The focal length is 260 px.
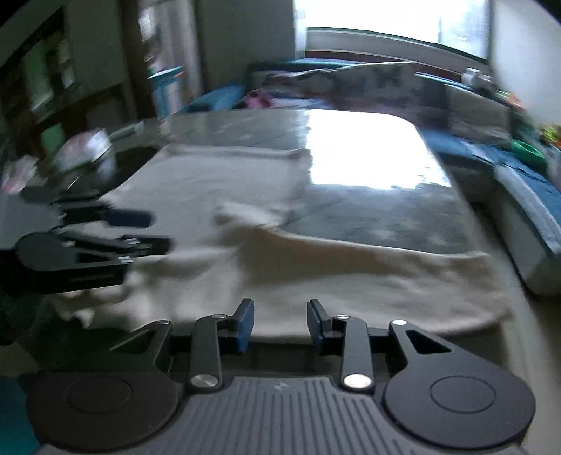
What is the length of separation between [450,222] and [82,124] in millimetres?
3294

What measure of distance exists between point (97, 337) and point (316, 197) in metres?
0.277

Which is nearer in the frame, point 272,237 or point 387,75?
point 272,237

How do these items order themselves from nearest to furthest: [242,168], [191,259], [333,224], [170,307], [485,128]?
[170,307], [191,259], [333,224], [242,168], [485,128]

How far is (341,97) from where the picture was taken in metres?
1.612

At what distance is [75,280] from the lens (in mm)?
132

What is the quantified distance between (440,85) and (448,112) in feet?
0.727

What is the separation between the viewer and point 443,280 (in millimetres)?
207

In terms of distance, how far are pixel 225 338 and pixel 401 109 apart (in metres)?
1.953

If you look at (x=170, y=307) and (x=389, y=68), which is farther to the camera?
(x=389, y=68)

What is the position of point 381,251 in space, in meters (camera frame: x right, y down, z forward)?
(0.092, 0.008, 0.229)

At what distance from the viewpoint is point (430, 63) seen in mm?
1843

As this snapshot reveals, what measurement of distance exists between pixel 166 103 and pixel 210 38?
1508mm

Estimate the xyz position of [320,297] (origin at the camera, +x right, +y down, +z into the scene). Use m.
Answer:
(0.031, 0.044, 0.203)

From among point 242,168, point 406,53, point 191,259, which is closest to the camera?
point 191,259

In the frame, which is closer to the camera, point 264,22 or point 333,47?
point 264,22

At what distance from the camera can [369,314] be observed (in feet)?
0.623

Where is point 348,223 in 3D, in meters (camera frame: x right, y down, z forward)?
(0.071, -0.020, 0.270)

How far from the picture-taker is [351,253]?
0.742 feet

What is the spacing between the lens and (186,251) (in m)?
0.243

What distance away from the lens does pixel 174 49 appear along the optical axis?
10.142 feet

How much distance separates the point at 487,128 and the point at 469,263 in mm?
1971

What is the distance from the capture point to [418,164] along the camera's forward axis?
37.3 centimetres
